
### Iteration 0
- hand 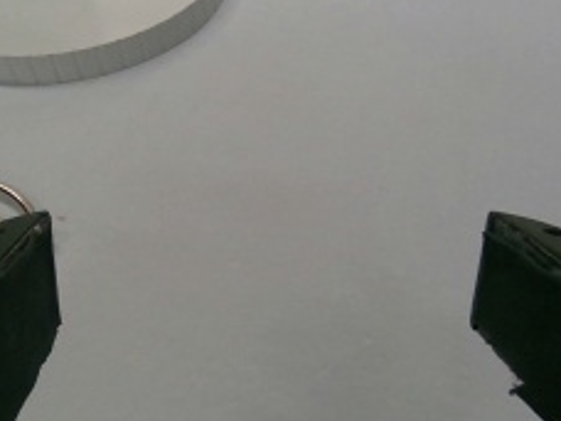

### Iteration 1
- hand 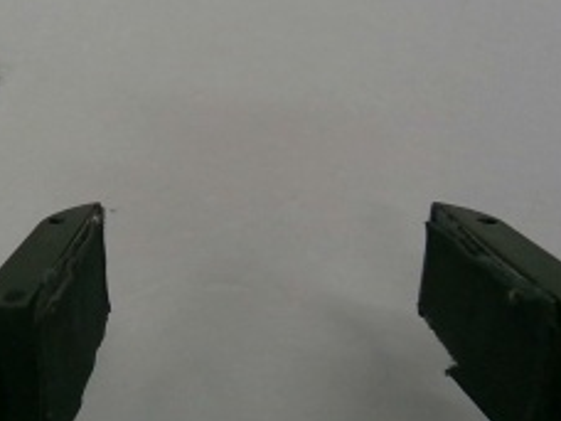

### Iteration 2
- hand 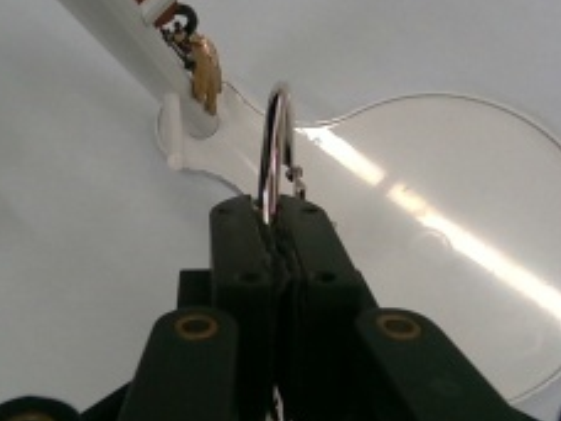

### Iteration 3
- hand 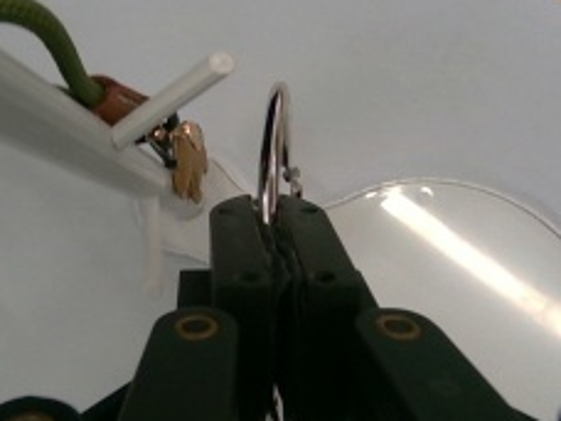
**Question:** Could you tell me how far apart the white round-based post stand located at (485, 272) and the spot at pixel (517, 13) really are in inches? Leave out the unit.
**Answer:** 5

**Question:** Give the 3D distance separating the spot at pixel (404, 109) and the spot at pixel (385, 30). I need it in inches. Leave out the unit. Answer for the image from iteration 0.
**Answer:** 2

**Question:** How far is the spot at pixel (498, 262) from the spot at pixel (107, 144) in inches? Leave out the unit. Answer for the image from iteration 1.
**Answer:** 4

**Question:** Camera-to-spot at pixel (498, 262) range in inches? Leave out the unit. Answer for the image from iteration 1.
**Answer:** 3

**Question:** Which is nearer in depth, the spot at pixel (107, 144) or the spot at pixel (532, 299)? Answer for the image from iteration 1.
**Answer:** spot at pixel (532, 299)

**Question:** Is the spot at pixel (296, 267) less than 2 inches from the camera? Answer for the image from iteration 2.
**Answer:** no

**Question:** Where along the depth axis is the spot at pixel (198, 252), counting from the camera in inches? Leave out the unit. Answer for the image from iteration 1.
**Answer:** 5

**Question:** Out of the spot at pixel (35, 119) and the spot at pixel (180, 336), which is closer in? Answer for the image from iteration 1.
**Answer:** spot at pixel (180, 336)

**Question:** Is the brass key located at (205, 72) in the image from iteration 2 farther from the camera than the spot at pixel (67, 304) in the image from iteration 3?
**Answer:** no

